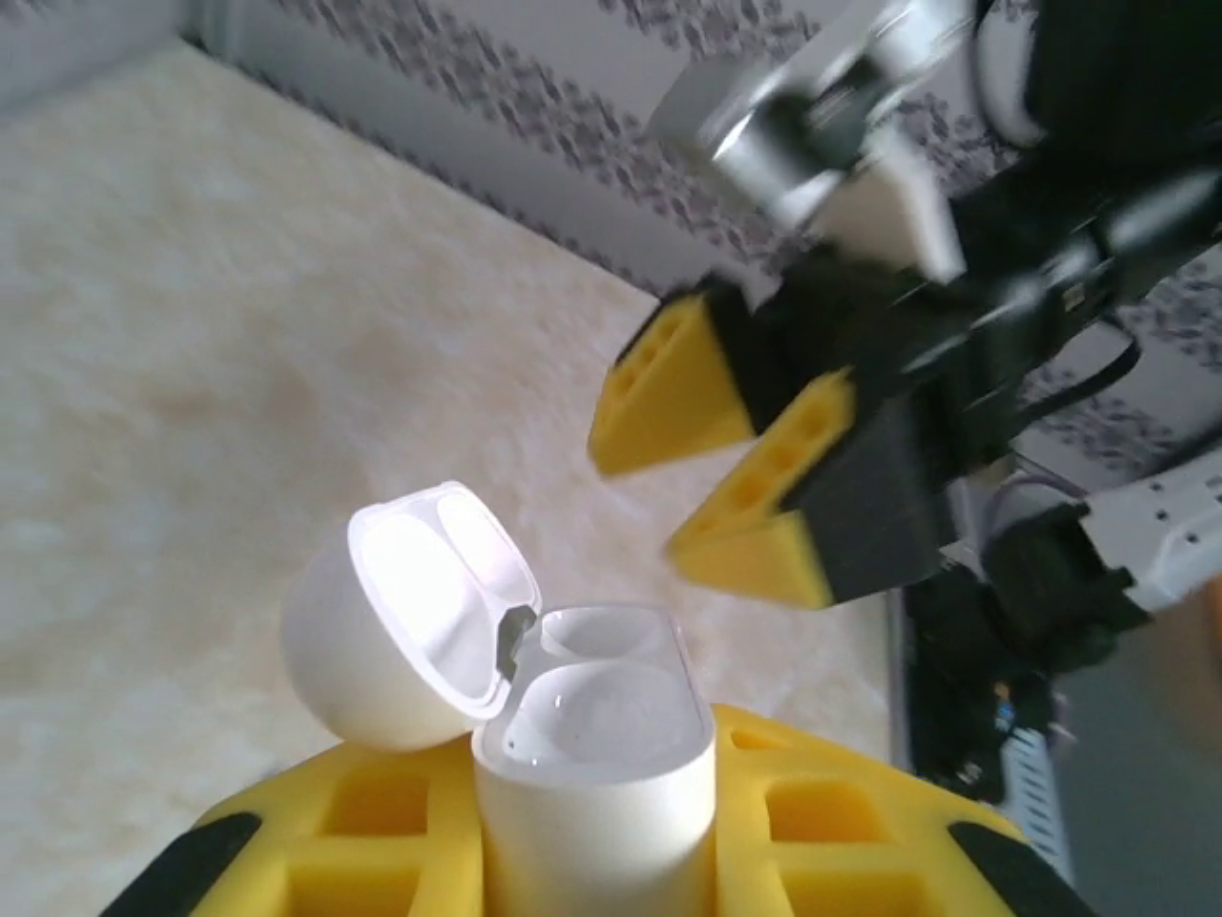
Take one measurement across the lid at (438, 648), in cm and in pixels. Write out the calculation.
True size ≈ 2.1 cm
Edge pixels: (333, 543), (499, 709)
Size in pixels = √((499 - 333)² + (709 - 543)²) = 235 px
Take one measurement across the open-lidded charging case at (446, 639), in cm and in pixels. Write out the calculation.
True size ≈ 3.4 cm
Edge pixels: (316, 557), (660, 774)
Size in pixels = √((660 - 316)² + (774 - 557)²) = 407 px
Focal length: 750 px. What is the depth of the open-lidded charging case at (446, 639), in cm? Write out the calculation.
Distance = focal length · true size / size in pixels = 750 · 3.4 / 407 = 6.3 cm
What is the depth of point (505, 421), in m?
0.518
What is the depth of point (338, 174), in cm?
60.9
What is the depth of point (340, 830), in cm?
6.7
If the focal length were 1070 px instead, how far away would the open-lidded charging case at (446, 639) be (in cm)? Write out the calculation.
Distance = focal length · true size / size in pixels = 1070 · 3.4 / 407 = 8.9 cm
